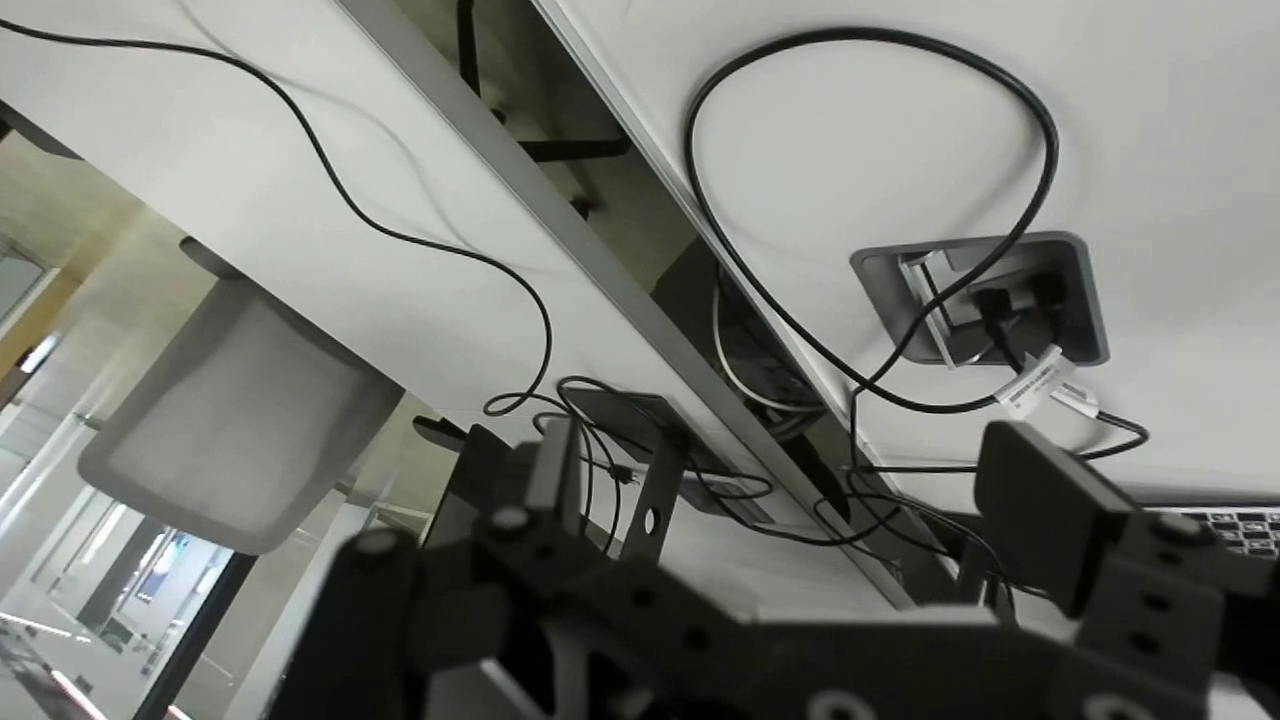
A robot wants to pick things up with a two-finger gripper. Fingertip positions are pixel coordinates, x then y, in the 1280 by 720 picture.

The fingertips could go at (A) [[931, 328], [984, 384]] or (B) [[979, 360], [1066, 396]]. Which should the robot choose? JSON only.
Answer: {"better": "B", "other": "misses"}

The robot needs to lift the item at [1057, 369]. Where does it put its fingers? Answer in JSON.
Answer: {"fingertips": [[1004, 345], [1054, 402]]}

